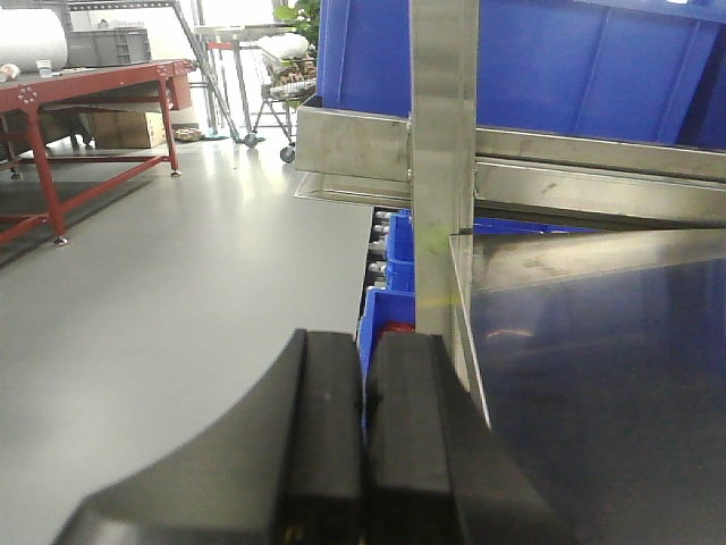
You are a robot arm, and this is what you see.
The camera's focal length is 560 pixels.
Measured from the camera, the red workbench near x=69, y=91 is 257 cm away.
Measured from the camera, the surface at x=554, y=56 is 64 cm away.
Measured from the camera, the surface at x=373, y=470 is 8 cm away.
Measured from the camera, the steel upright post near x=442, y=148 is 56 cm away.
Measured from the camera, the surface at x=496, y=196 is 59 cm away.
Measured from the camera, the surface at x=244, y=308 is 192 cm away.
